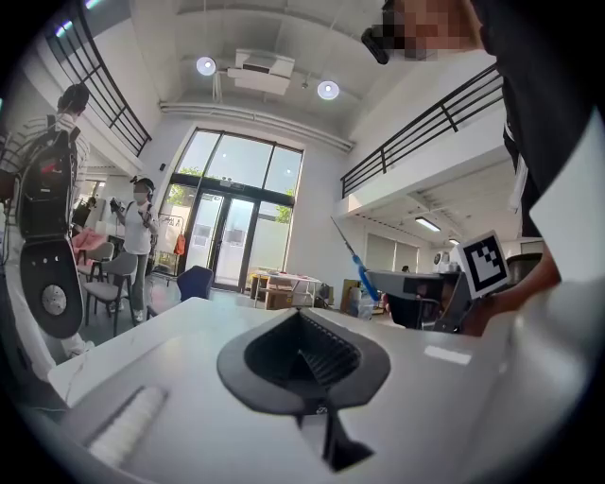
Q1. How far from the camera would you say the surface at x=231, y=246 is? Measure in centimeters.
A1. ~329.6 centimeters

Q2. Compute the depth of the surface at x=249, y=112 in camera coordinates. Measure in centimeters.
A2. ~302.5 centimeters

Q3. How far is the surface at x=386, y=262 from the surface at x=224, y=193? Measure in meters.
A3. ~5.453 meters

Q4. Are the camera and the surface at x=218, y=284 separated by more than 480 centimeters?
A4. No

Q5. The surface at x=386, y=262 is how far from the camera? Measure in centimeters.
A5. ~454.7 centimeters

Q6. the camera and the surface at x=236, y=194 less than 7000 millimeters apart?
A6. Yes

